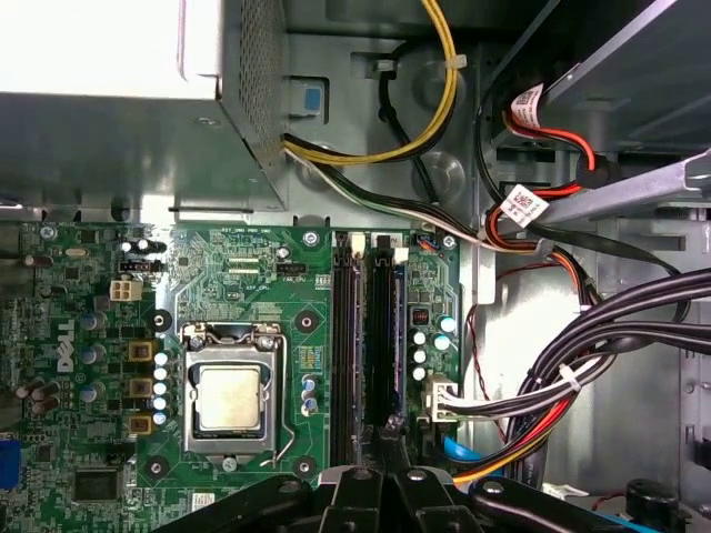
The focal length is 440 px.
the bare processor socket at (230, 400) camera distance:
0.221 metres.
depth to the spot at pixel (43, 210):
0.227 metres.
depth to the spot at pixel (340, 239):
0.227 metres.
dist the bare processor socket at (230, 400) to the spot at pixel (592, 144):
0.232 metres.
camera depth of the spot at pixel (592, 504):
0.245 metres.
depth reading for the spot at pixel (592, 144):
0.234 metres.
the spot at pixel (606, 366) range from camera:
0.179 metres.
